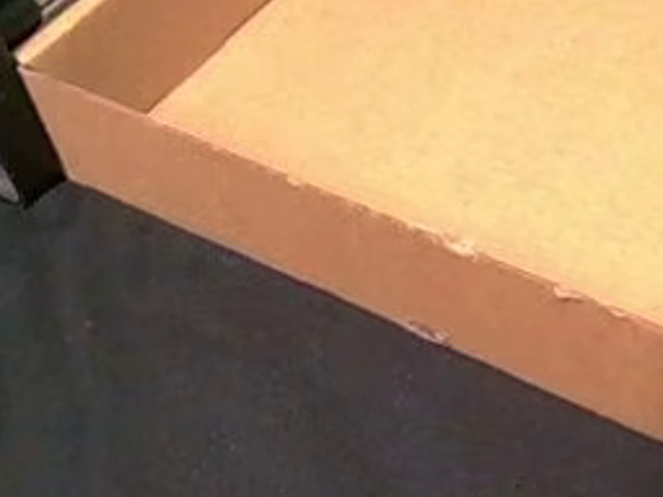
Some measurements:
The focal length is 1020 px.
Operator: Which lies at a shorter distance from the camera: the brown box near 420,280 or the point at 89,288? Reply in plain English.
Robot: the brown box near 420,280
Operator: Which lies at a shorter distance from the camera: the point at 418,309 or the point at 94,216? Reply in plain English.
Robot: the point at 418,309
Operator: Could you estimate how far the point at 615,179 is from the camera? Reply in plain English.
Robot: Close to 10.7 inches.
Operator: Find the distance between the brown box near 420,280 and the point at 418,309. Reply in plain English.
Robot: approx 0.4 inches
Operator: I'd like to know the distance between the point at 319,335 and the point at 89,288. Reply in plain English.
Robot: 2.4 inches
